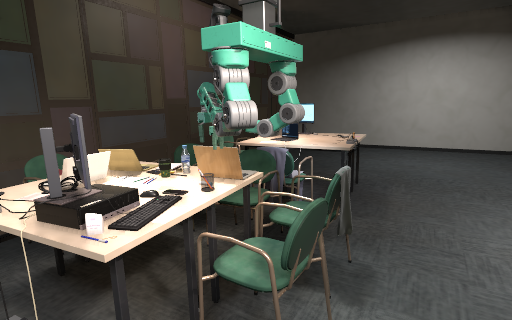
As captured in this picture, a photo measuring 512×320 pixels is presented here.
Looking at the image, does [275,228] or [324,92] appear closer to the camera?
[275,228]

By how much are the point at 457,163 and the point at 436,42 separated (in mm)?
2847

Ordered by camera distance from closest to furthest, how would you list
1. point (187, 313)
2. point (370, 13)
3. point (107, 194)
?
1. point (107, 194)
2. point (187, 313)
3. point (370, 13)

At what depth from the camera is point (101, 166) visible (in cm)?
213.3

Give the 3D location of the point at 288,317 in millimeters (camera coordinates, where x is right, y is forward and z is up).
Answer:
(193, 1806, -936)

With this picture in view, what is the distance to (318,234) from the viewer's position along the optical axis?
1540 millimetres

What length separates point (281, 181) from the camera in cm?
301.6

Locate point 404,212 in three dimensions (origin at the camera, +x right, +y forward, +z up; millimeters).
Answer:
(1662, 3400, -587)

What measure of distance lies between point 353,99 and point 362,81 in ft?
1.59

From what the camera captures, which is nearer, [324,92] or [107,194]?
[107,194]

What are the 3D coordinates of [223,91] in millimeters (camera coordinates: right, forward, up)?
(-122, 1136, 256)

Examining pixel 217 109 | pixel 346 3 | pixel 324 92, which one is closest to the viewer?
pixel 217 109

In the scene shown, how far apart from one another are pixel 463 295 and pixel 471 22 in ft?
21.71

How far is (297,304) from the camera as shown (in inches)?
75.55

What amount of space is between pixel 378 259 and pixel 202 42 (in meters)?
2.14

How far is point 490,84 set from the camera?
6.41 metres

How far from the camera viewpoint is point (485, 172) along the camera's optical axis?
505.9 cm

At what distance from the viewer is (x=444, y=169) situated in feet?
17.50

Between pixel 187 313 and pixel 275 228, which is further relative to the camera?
pixel 275 228

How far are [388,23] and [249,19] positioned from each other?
280.71 inches

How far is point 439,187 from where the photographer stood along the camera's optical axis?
4.29 metres

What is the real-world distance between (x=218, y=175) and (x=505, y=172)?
5.27 meters

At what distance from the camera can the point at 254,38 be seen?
112.9 cm
